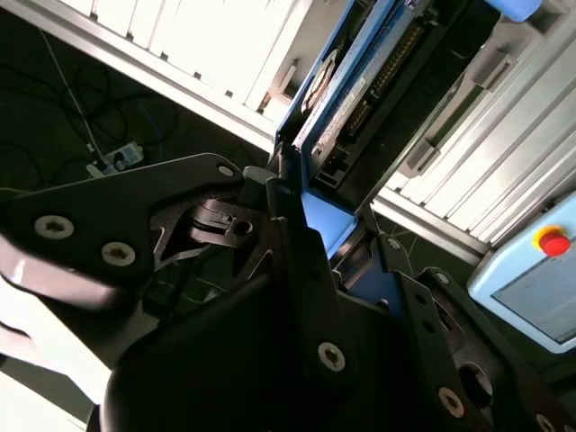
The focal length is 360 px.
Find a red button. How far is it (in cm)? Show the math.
Location: (554, 243)
Edge pixels: (549, 232), (560, 254)
Span in the image = √((560 − 549)² + (254 − 232)²) = 25 px
True span ≈ 2.9 cm
Distance from the camera = focal length × true span / span in the image = 360 × 2.9 / 25 = 41.8 cm
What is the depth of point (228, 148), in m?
1.29
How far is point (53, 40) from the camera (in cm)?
113.8
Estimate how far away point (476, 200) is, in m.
0.45
